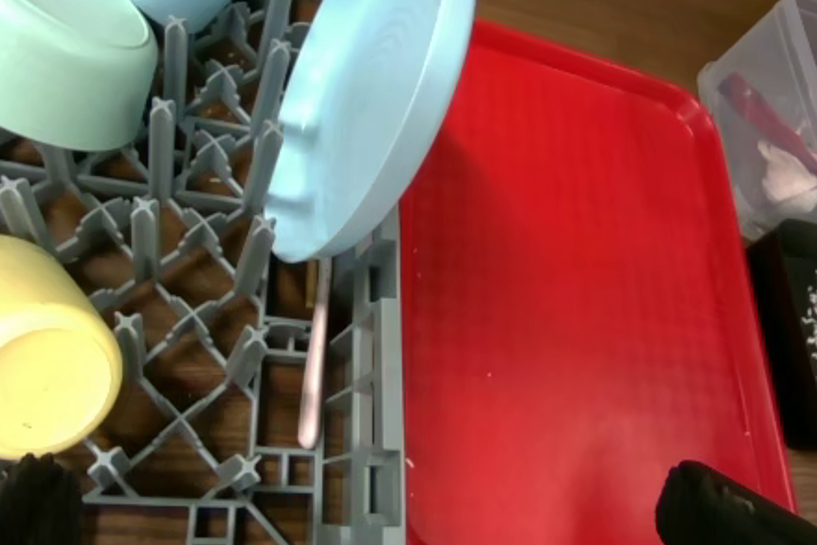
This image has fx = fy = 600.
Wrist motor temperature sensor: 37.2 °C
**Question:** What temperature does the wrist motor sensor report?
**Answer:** The wrist motor sensor reports 37.2 °C.

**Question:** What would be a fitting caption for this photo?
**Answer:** Pastel dishes stand in a grey rack beside a bright red tray.

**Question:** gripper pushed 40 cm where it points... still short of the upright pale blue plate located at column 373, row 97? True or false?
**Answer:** False

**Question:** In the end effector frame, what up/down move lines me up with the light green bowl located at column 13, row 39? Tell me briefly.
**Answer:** Looks like 5.4 cm up.

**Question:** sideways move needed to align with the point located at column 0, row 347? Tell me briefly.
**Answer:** 12.2 cm to the left, more or less.

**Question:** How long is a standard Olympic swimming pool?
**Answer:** A standard Olympic swimming pool is 50 metres long.

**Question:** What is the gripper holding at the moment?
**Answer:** Nothing

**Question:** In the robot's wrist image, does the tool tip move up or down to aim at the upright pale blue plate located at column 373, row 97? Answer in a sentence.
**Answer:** That's a move up.

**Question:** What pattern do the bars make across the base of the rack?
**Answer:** The bars cross diagonally to make a lattice of diamond shapes.

